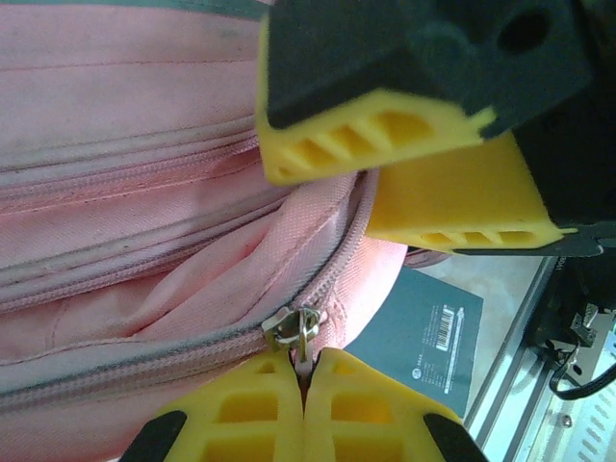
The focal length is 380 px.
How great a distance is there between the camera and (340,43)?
0.060 m

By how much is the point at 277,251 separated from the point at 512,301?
0.963 feet

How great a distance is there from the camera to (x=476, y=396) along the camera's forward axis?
293 mm

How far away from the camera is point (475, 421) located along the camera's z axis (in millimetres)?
287

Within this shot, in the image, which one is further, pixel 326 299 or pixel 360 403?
pixel 326 299

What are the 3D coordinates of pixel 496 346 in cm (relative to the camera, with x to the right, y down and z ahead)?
(16.0, 9.3, 30.9)

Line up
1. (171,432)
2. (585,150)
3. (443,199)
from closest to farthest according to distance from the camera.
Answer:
(171,432) < (585,150) < (443,199)

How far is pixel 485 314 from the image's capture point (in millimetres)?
312

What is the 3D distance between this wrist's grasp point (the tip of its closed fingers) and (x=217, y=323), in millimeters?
29

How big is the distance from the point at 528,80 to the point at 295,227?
6.7 centimetres

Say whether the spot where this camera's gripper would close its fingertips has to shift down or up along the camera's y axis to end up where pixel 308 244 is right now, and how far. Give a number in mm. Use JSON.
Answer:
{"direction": "up", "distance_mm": 31}

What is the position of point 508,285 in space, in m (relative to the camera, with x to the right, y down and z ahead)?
(0.180, 0.044, 0.326)

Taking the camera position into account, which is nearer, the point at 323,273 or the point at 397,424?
the point at 397,424

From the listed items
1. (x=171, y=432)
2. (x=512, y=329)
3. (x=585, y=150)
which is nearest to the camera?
(x=171, y=432)

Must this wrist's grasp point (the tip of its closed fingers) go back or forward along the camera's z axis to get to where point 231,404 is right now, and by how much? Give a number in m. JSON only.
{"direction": "back", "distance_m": 0.023}

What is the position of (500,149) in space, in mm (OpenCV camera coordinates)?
(54, -23, 102)

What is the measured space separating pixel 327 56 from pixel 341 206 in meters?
0.050

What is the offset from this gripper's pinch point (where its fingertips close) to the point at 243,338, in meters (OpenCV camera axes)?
(-0.017, -0.006, 0.008)

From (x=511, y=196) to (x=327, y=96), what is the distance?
2.43 inches

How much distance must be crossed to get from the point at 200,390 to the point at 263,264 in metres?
0.040

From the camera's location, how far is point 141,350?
0.104 m

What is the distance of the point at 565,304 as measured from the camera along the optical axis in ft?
1.084

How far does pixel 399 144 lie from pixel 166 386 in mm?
91

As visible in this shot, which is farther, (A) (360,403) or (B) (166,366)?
(B) (166,366)

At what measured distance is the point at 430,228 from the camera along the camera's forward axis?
0.366 feet

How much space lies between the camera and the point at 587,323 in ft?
1.078

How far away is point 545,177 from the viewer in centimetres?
9.1
